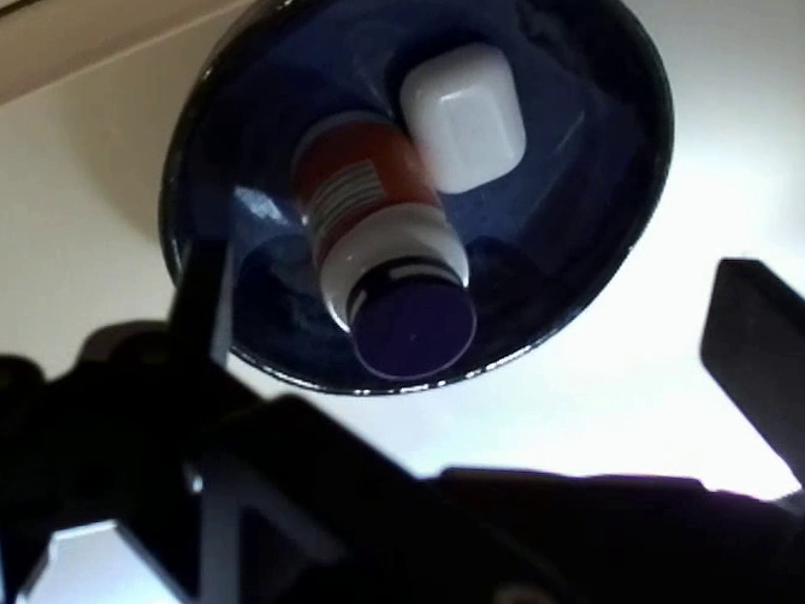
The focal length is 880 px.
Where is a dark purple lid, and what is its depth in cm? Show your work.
Location: (415, 314)
Endpoints: (353, 341), (474, 311)
Size in the image = sqrt((474 - 353)^2 + (341 - 311)^2) = 125 px
Real size: about 3.9 cm
Distance = focal length * real size / size in the image = 880 * 3.9 / 125 = 27.5 cm
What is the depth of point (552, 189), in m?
0.358
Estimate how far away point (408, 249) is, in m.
0.287
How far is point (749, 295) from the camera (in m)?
0.146
